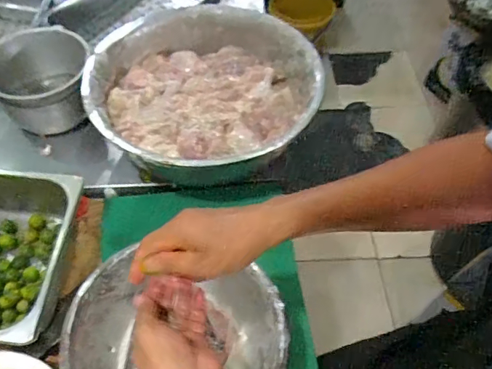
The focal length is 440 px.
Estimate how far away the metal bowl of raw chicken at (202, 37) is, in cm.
76.9
